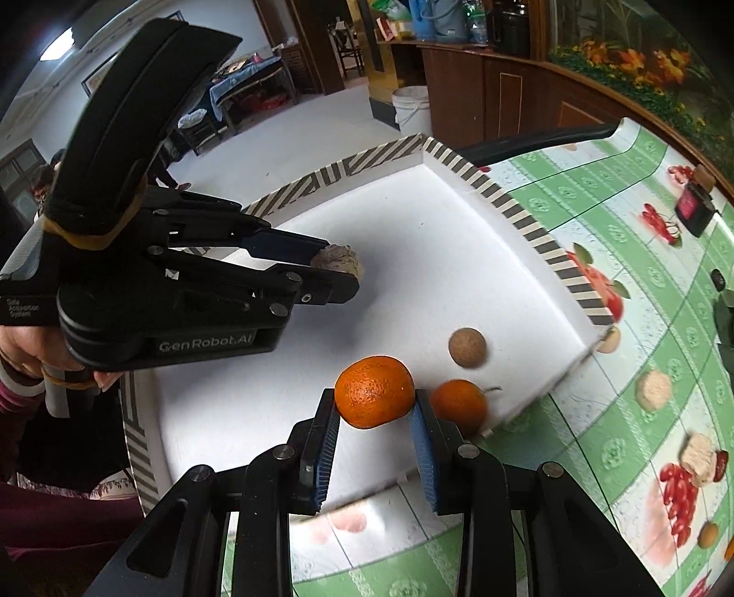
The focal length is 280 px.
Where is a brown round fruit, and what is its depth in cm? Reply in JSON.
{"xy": [467, 345], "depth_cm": 15.0}
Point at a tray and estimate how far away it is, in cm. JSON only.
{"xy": [449, 253], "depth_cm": 19.7}
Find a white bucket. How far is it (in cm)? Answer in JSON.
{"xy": [408, 100], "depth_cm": 129.3}
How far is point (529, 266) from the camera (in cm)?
17.7
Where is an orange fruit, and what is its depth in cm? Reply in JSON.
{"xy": [375, 390], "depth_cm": 10.4}
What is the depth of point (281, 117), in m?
2.434
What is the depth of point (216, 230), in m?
0.133
